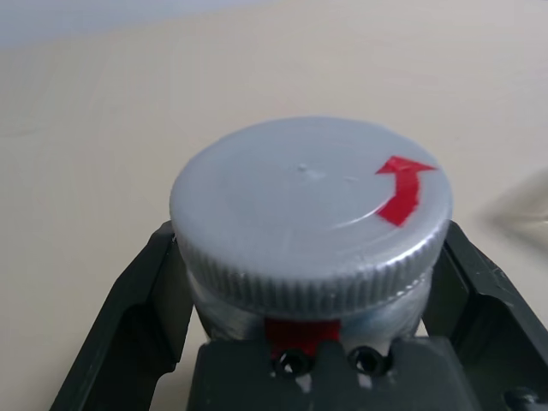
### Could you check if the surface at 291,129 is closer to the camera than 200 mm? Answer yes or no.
Yes.

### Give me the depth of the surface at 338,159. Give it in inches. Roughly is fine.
Approximately 3 in.

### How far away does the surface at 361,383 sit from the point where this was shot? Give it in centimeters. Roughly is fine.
Approximately 5 cm.

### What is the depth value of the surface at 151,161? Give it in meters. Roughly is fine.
Approximately 0.23 m.

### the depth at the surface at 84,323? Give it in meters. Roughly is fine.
Approximately 0.16 m.

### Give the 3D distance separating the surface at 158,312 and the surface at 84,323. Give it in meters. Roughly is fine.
Approximately 0.11 m.

